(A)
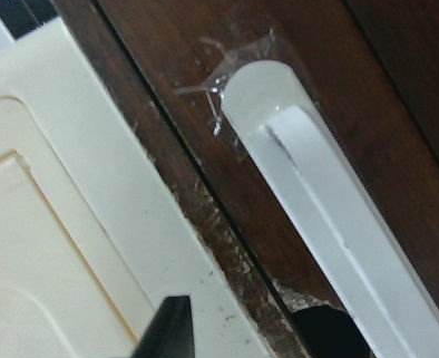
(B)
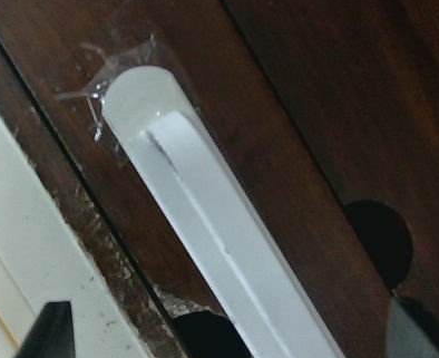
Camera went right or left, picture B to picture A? Left
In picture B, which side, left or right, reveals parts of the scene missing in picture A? Right
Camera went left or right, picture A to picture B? Right
